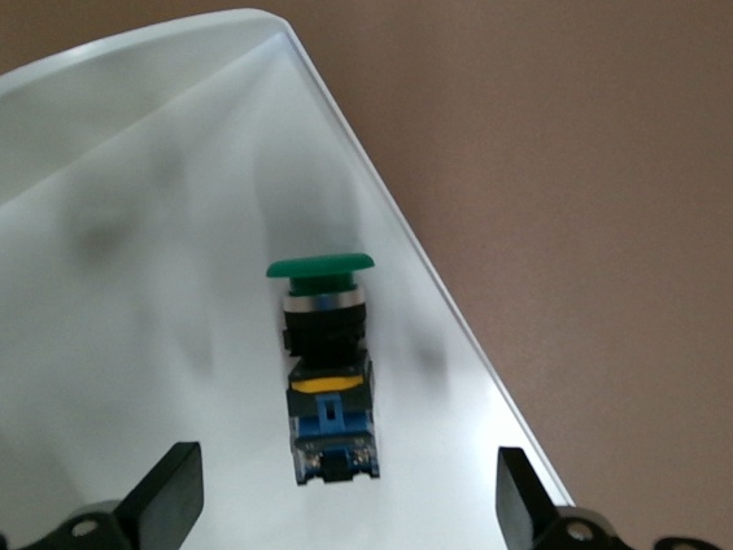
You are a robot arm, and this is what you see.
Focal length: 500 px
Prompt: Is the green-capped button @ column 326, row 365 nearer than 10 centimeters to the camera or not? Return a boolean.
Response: false

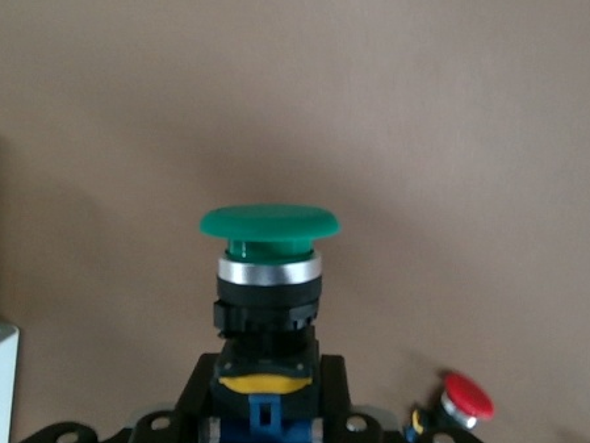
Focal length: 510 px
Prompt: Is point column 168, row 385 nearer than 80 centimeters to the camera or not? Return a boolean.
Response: true

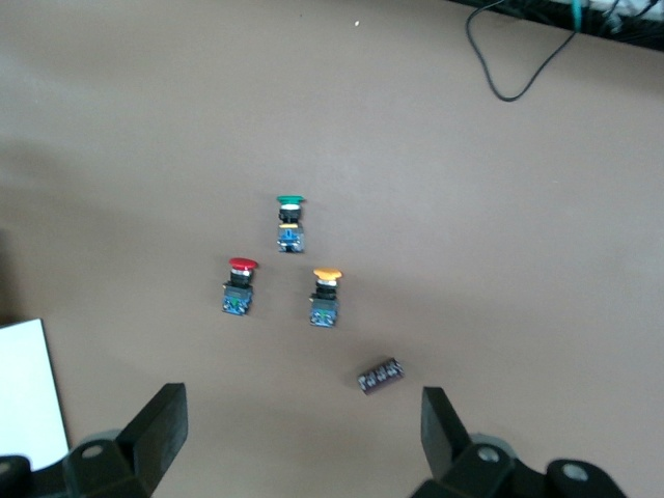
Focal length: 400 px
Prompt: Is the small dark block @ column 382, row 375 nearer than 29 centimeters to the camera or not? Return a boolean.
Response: false

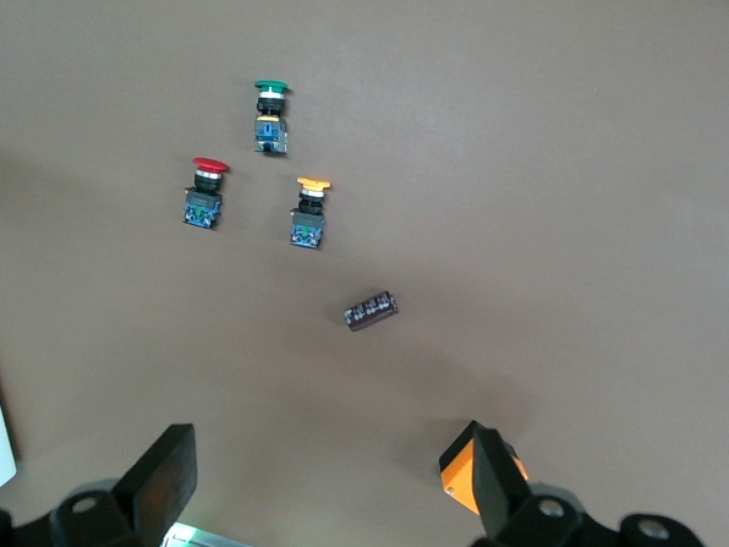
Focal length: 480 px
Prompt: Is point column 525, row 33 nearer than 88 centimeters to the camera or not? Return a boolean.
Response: true

